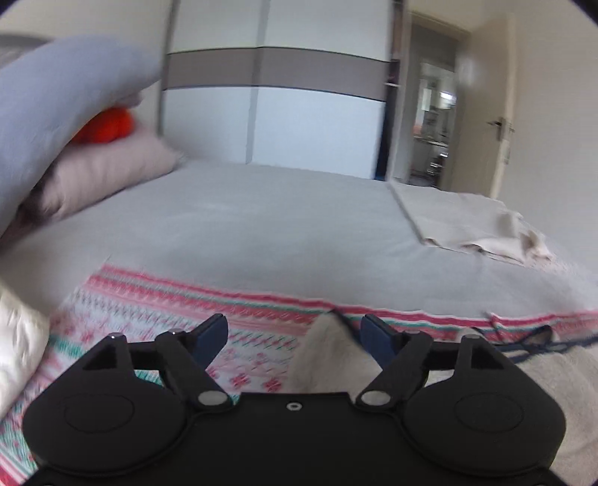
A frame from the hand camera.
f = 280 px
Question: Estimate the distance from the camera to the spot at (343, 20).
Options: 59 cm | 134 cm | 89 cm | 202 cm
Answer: 134 cm

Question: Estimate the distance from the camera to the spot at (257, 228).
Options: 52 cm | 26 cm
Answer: 52 cm

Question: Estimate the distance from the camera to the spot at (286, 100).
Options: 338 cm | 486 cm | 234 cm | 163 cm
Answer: 163 cm

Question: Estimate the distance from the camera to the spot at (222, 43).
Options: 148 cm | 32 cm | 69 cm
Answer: 148 cm

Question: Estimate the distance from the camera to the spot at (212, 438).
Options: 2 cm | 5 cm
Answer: 5 cm

